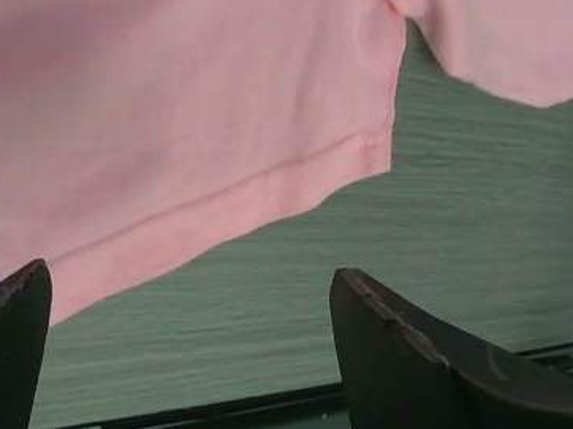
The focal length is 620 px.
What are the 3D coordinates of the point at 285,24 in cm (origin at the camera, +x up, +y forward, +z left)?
(6.8, 22.3, 0.1)

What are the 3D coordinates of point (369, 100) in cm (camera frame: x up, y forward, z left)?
(4.7, 26.2, -3.4)

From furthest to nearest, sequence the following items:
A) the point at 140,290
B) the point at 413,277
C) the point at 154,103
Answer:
the point at 413,277 > the point at 140,290 > the point at 154,103

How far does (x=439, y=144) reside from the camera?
300 millimetres

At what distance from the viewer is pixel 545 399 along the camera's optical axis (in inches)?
2.88

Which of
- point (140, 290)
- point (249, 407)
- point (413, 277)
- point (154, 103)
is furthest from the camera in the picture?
point (413, 277)

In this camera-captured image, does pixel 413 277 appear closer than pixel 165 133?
No

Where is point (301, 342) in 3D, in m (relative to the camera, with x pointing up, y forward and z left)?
(-0.061, 0.300, -0.006)

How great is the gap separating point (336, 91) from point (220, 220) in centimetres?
6.9

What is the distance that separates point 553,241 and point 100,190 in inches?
11.80

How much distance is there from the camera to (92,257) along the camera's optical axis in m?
0.213

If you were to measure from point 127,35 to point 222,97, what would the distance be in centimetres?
4.3

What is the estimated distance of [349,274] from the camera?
0.468 ft

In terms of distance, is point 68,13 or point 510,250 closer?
point 68,13

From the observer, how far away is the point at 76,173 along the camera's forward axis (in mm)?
197

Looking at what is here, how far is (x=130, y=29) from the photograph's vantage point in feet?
0.621

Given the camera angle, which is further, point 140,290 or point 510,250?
point 510,250

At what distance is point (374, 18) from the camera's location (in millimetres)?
246

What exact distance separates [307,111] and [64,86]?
9.8 centimetres

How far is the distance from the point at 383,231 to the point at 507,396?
0.228m

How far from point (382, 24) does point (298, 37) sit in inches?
1.61

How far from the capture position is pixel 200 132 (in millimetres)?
220

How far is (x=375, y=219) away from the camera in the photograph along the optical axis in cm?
29.5
